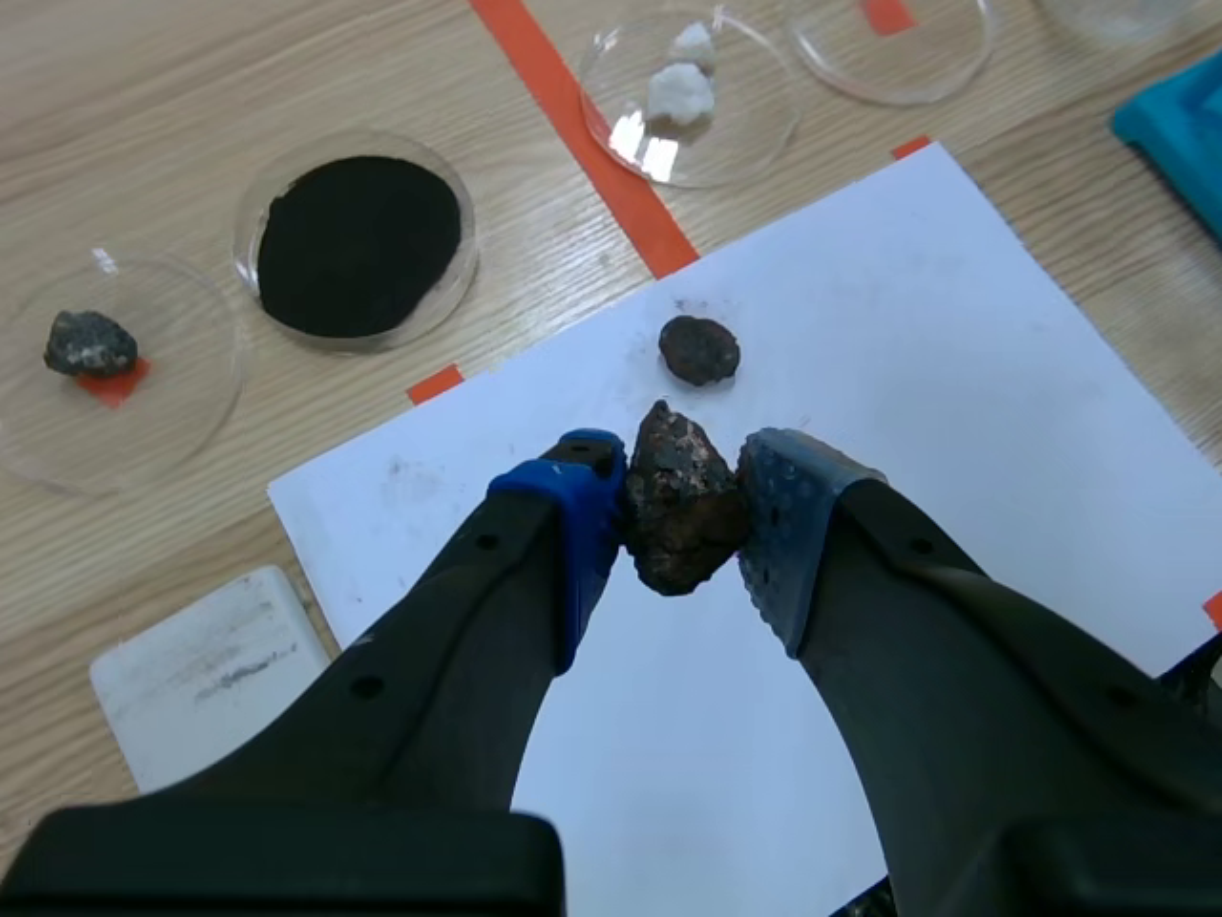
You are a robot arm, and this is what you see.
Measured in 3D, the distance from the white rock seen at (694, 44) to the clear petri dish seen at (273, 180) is 18cm.
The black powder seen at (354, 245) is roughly 7cm across.
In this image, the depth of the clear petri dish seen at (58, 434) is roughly 26cm.
